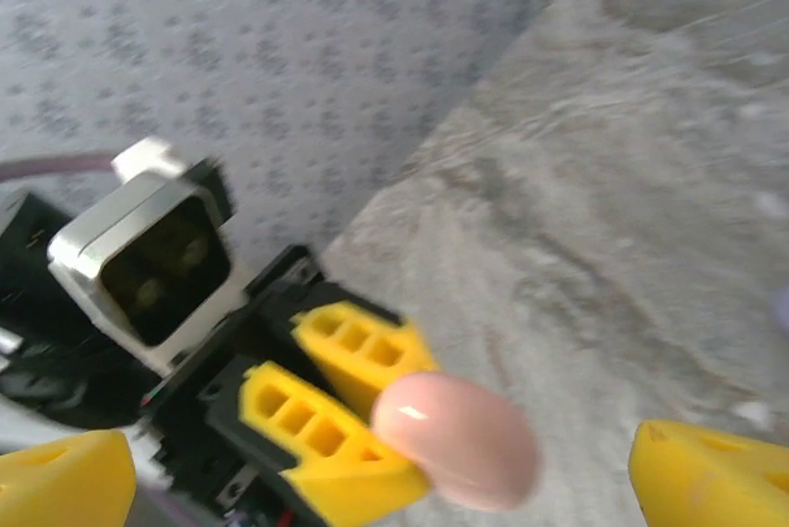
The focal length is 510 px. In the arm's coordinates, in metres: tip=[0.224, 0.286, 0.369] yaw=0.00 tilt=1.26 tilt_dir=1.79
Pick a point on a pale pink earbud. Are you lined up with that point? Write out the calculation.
Pale pink earbud: pixel (465, 435)
Going straight down, the gripper lands: below the picture
Offset right in the picture ≈ -0.002 m
Offset up in the picture ≈ 0.019 m
Picture right, in the arm's axes = (cos(yaw), sin(yaw)) = (cos(0.00), sin(0.00)) = (1.000, 0.000)
Picture up, in the arm's axes = (-sin(yaw), cos(yaw)) = (0.000, 1.000)
Move = offset right · picture right + offset up · picture up = -0.002 · (1.000, 0.000) + 0.019 · (0.000, 1.000) = (-0.002, 0.019) m
Goal = tip + move = (0.224, 0.286) + (-0.002, 0.019) = (0.222, 0.305) m
Distance to move = √((-0.002)² + 0.019²) = 0.019 m
Lined up (within 0.02 m)? 0.019 < 0.02, so yes
